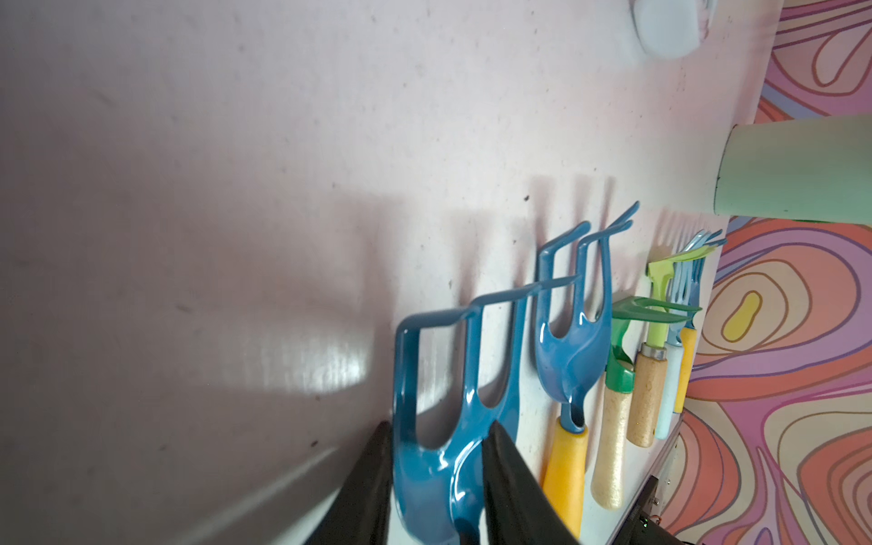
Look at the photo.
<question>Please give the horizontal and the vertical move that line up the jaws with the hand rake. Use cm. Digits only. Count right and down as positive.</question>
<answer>[-0.3, +1.7]</answer>
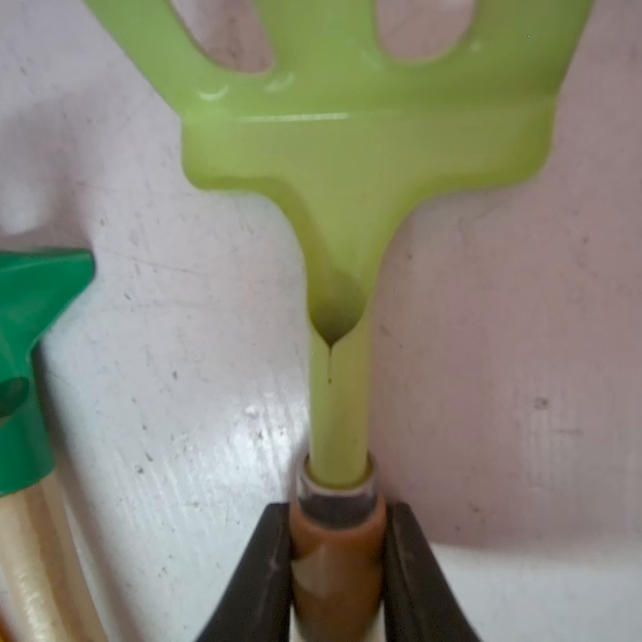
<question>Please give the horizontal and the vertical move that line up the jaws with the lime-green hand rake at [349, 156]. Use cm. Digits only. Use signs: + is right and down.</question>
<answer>[+0.0, -8.3]</answer>
